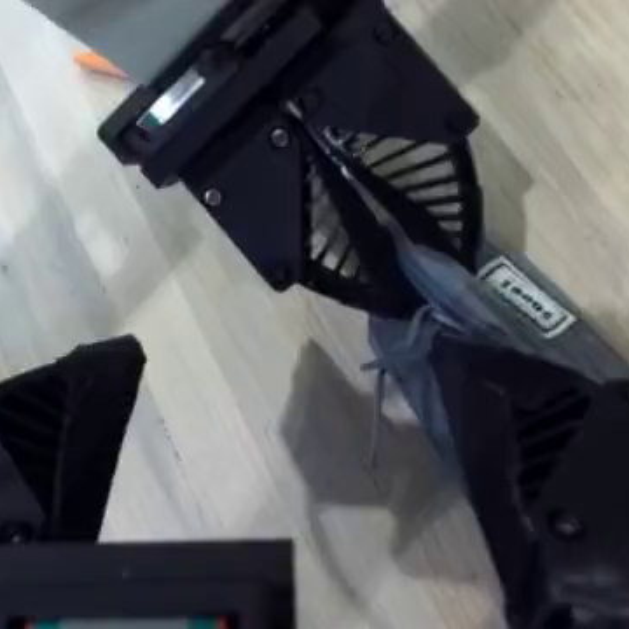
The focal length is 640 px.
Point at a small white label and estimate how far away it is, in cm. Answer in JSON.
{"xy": [498, 273], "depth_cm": 24.3}
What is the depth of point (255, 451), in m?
0.331
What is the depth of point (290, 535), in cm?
32.0
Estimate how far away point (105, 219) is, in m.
0.380
